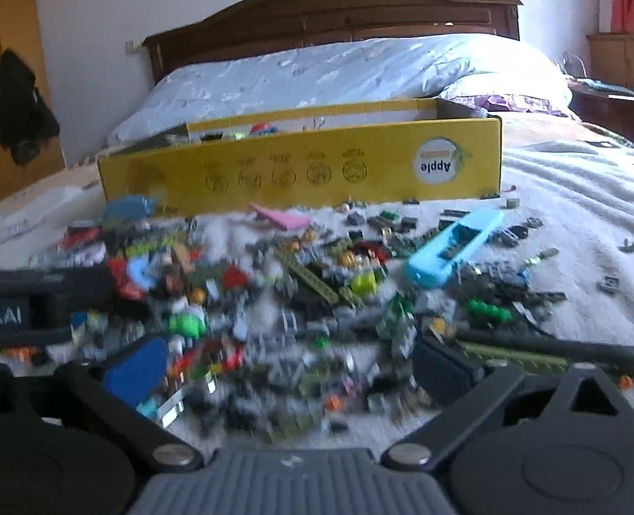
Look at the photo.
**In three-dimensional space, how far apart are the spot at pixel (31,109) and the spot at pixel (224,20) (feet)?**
4.3

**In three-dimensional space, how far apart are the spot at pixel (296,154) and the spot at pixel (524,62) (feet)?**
4.3

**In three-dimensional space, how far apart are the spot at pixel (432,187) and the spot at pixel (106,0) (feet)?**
8.6

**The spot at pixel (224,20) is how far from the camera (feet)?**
6.3

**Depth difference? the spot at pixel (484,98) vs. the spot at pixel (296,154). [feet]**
2.4

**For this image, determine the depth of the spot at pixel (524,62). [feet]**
4.2

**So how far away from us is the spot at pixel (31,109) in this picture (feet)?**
6.3

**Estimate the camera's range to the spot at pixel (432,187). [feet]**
1.5

